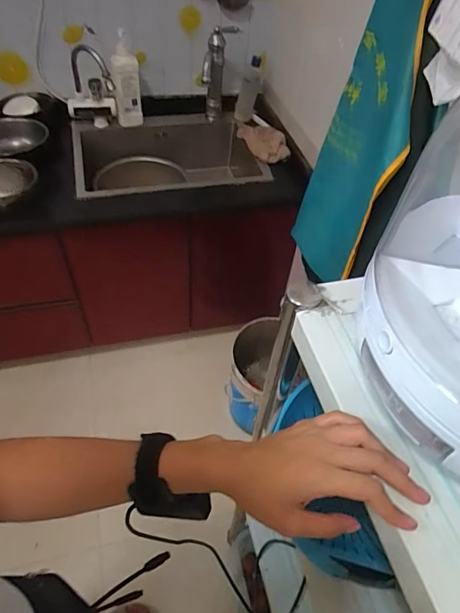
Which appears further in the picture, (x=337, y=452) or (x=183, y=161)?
(x=183, y=161)

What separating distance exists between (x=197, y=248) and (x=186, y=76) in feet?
1.959

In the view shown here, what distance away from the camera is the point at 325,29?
1.424m

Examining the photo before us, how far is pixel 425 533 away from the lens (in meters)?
0.327

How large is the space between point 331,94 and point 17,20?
42.46 inches

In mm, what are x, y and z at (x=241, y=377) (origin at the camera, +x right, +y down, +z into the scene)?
(34, 220, 1329)

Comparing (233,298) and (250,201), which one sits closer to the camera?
(250,201)

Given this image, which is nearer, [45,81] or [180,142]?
[45,81]

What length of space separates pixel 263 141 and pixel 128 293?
0.838 m

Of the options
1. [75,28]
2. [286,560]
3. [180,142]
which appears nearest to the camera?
[286,560]

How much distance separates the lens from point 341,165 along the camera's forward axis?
0.926m

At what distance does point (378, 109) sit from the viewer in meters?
0.808

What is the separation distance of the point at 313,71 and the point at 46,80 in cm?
92.8

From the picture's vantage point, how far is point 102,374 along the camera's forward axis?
1.714m

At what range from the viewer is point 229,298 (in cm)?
175.1

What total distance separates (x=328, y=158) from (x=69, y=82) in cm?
92.2

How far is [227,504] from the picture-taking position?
1.341m

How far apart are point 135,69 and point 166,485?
134.0 centimetres

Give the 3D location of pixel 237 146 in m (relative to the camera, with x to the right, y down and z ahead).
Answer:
(0.028, -0.592, 1.581)

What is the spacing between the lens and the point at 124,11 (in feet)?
4.167

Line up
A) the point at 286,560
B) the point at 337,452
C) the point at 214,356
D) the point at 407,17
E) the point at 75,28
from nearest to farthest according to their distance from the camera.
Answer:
1. the point at 337,452
2. the point at 407,17
3. the point at 286,560
4. the point at 75,28
5. the point at 214,356

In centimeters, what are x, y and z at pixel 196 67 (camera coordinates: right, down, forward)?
(-10.8, -77.5, 139.1)

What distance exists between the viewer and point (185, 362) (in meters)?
1.731
